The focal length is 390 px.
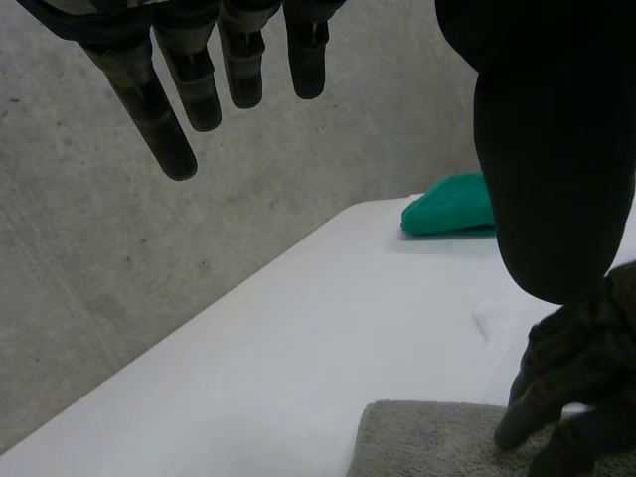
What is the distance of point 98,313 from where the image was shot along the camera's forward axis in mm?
617

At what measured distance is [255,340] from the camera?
55.0 cm

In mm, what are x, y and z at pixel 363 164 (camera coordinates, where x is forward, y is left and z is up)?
(1061, -120, 210)

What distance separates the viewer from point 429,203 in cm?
64.6

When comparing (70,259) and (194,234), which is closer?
(70,259)

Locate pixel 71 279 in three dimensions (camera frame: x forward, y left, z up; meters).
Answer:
(0.592, 0.379, -0.058)

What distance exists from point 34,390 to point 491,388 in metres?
0.610

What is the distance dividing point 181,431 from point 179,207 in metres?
0.406

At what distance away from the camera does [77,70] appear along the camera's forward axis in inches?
23.50

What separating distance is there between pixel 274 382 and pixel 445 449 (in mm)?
219

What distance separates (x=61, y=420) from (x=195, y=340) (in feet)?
0.689

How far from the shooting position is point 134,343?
2.146 feet

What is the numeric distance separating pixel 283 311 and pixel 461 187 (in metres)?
0.359

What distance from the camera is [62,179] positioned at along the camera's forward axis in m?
0.584

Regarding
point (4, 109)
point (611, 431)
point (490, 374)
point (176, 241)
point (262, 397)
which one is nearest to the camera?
point (611, 431)

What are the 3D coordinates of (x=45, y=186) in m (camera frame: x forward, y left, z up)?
(0.569, 0.403, 0.082)

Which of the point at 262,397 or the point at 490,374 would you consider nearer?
the point at 490,374

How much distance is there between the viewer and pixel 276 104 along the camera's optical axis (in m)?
0.862

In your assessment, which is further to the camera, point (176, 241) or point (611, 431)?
point (176, 241)

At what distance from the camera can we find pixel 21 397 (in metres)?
0.549

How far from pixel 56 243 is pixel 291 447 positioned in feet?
1.547

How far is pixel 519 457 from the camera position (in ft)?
0.831

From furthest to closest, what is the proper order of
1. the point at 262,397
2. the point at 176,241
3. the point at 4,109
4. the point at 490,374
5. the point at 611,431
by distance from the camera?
1. the point at 176,241
2. the point at 4,109
3. the point at 262,397
4. the point at 490,374
5. the point at 611,431
